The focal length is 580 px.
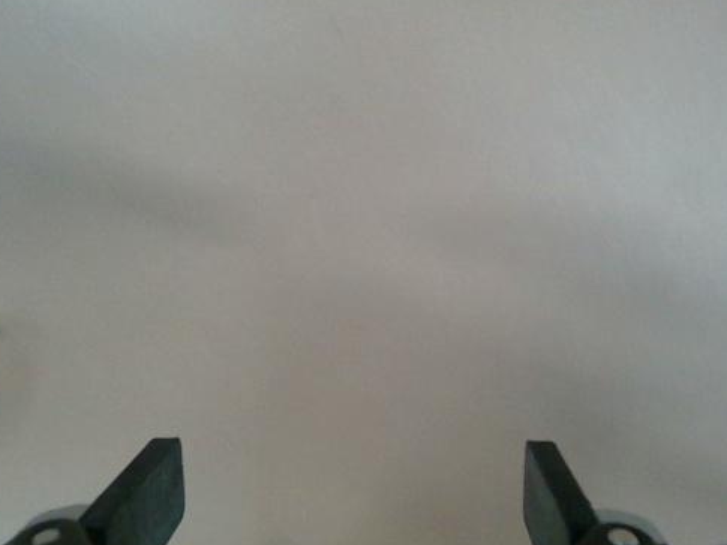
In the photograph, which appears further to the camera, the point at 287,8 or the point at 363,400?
the point at 363,400

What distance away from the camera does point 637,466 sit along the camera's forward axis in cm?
45.1

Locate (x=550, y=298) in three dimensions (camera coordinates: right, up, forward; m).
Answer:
(0.133, -0.019, 0.407)

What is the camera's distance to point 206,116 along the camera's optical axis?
36.6 cm

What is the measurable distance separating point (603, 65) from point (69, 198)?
1.161 feet

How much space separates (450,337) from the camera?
0.414m

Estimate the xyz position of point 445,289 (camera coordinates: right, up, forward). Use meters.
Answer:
(0.058, -0.012, 0.403)

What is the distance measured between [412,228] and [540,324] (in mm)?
117

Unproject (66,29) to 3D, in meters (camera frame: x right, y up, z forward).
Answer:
(-0.178, 0.146, 0.350)

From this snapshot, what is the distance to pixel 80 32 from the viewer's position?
35.1cm

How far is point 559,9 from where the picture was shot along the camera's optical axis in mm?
350

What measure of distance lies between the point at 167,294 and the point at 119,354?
0.057 m

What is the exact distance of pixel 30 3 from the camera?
34.6 cm

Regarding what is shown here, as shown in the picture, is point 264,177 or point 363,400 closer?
point 264,177

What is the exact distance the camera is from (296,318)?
40.8cm

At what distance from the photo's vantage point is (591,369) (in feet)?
1.392

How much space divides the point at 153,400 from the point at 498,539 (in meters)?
0.290

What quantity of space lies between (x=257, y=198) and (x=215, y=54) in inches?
3.62

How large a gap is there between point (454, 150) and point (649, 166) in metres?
0.134

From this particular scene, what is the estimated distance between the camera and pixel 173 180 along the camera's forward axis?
0.378m

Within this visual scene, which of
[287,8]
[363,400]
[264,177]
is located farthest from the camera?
[363,400]

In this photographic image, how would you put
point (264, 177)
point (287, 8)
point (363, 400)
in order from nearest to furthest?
point (287, 8), point (264, 177), point (363, 400)

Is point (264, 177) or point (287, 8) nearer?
point (287, 8)
